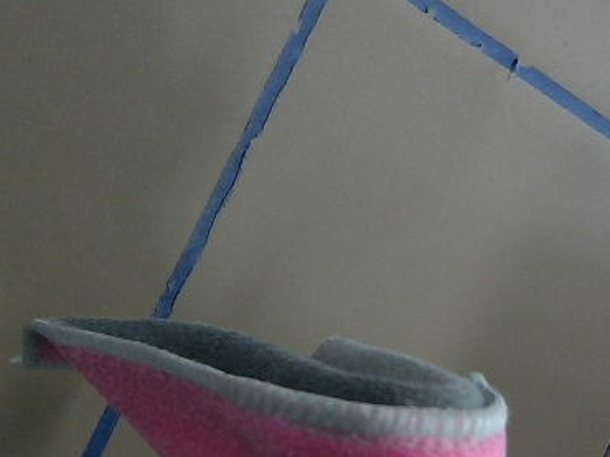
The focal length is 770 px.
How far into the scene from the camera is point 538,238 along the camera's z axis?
481 mm

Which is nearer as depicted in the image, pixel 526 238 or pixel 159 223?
pixel 159 223

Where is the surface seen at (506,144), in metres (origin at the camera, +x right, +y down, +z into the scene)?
(0.119, -0.050, 0.445)

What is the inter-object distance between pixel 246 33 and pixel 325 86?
4.9cm

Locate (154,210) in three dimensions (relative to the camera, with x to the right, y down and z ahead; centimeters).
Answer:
(-7.1, -0.9, 37.1)

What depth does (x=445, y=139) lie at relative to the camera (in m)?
0.426

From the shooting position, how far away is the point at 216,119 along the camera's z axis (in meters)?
0.368

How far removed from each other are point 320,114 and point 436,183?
0.283ft

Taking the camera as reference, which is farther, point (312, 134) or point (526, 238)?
point (526, 238)

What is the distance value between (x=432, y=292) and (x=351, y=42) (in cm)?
16.1

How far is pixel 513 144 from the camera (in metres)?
0.448

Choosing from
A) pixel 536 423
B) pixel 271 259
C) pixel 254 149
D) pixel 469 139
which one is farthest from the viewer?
pixel 536 423

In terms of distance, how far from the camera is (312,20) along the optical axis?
1.219 ft

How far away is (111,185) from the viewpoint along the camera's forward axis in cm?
35.8

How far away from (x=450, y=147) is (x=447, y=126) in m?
0.013

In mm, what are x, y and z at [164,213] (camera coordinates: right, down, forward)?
(-67, -7, 373)

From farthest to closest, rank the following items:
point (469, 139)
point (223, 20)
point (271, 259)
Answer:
1. point (469, 139)
2. point (271, 259)
3. point (223, 20)

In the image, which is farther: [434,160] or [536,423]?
[536,423]

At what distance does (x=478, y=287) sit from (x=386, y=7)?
7.32 inches

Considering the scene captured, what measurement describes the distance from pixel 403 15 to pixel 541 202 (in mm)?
158

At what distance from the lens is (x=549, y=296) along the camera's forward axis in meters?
0.503

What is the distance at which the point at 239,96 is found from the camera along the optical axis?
1.211 ft

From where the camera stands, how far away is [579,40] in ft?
1.452
